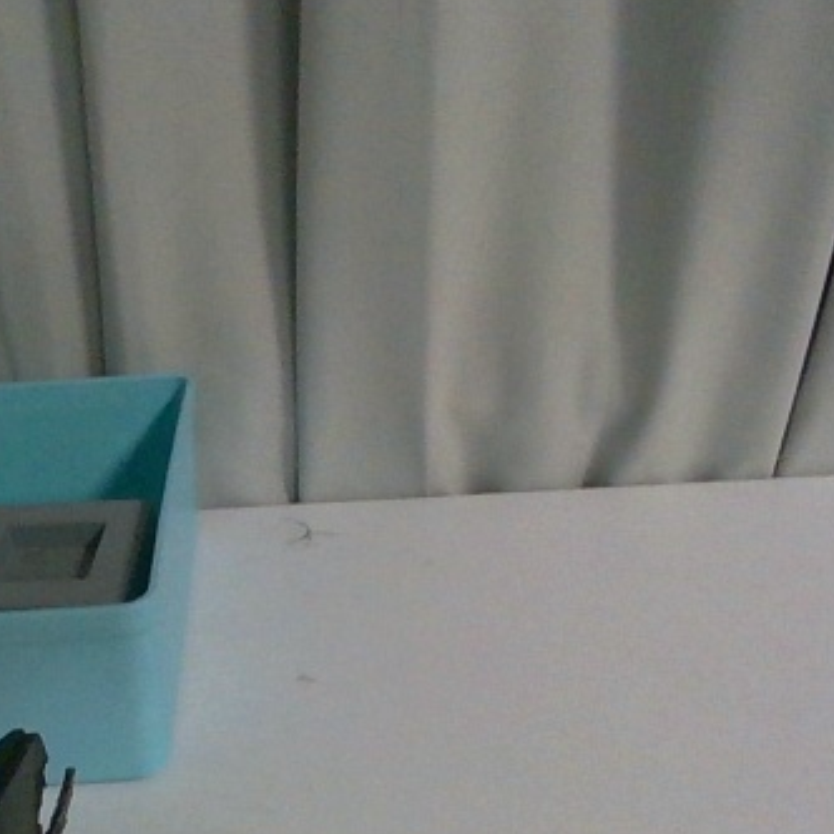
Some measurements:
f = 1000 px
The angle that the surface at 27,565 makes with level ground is 11 degrees.
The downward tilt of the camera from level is 26 degrees.
